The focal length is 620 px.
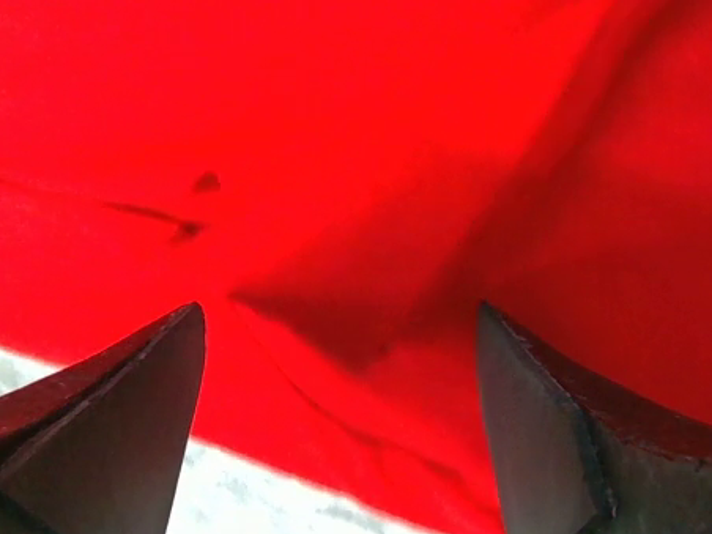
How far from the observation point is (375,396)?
17.4 centimetres

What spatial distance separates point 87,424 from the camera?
0.286 ft

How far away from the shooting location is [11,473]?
0.225ft

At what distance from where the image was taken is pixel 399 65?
0.457 feet

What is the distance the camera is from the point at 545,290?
148mm

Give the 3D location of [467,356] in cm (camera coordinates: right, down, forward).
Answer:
(2.9, 2.3, 16.3)

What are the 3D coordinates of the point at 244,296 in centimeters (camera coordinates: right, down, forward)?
(-3.1, 0.8, 17.4)

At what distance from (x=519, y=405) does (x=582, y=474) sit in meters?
0.032

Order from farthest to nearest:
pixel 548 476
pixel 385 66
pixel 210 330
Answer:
pixel 210 330, pixel 385 66, pixel 548 476

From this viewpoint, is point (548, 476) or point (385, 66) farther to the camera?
point (385, 66)

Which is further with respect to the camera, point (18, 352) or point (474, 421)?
point (18, 352)

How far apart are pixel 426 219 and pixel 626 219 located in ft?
0.144

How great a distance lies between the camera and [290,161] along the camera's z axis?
0.159 metres

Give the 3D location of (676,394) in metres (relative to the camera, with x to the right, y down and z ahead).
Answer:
(0.074, 0.030, 0.144)

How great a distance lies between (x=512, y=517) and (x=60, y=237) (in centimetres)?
16.6

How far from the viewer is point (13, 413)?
84 millimetres

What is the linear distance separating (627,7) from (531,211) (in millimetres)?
46

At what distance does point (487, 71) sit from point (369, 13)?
30 mm

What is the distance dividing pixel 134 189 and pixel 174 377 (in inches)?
3.02

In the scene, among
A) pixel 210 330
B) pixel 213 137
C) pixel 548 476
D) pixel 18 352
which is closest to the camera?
pixel 548 476

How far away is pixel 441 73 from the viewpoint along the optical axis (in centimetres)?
13.5

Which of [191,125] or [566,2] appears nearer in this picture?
[566,2]

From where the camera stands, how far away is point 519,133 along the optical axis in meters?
0.129
